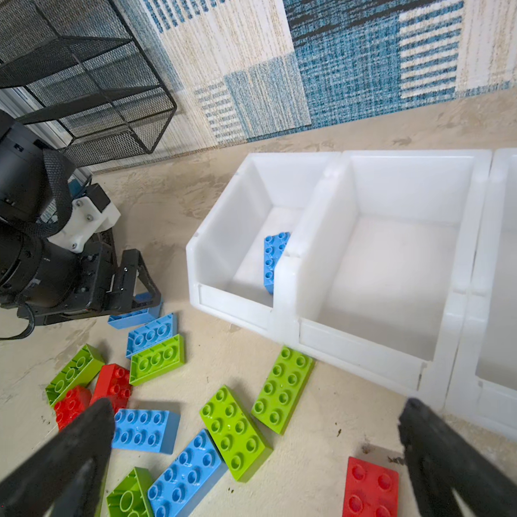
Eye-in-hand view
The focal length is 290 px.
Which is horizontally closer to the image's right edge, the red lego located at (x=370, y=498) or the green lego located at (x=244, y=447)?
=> the red lego
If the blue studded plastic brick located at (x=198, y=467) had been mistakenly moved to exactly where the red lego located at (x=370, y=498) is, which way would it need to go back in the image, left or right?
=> left
